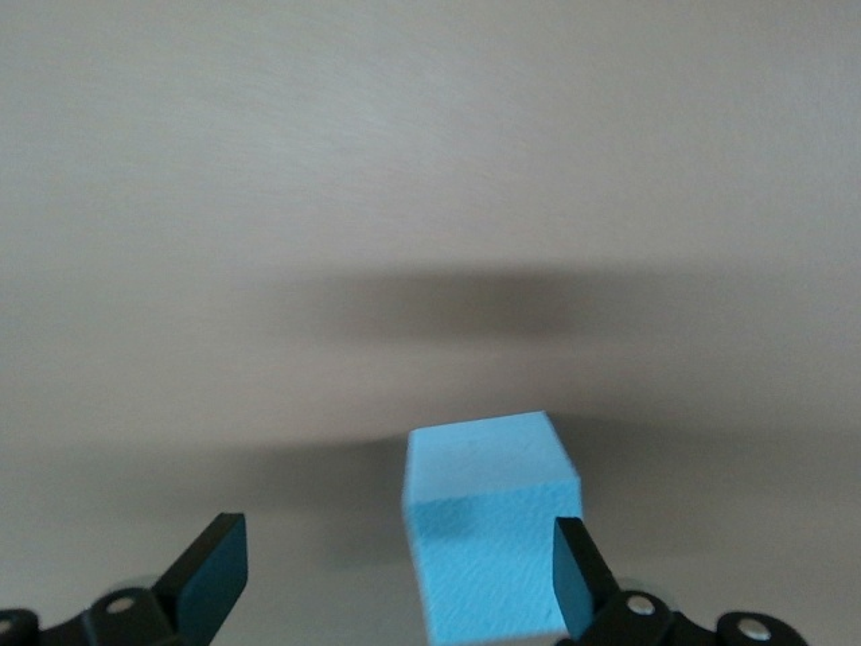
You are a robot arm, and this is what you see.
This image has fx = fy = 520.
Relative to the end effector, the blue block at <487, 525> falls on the right.
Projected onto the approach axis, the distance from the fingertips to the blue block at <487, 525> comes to 0.3 in.
